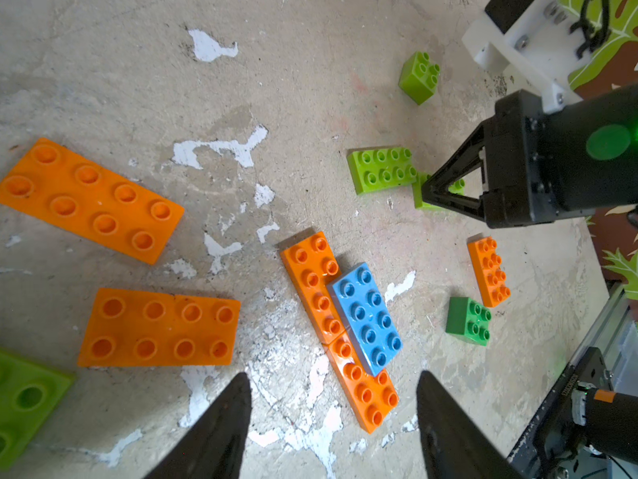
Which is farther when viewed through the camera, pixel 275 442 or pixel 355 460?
pixel 355 460

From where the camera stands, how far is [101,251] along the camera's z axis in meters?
0.14

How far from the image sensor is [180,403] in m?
0.14

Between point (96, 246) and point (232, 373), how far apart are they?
92mm

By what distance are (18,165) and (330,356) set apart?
0.588 feet

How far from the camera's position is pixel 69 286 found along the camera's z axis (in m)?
0.13

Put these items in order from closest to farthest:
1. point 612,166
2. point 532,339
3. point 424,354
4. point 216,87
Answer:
point 612,166
point 216,87
point 424,354
point 532,339

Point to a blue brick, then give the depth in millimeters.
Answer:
(365, 320), 180 millimeters

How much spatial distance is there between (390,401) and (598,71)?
2.005ft

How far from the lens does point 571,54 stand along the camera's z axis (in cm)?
14.4

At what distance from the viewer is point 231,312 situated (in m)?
0.15

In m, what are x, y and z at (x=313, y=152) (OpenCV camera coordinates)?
(-0.003, -0.062, 0.204)

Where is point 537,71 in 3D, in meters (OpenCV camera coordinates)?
(0.124, -0.089, 0.143)

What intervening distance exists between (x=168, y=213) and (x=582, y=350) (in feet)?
1.70

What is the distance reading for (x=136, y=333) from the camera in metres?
0.13

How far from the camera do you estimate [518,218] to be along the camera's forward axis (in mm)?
134

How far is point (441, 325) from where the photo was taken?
23.7 centimetres

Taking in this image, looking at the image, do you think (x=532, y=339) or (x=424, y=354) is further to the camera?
(x=532, y=339)
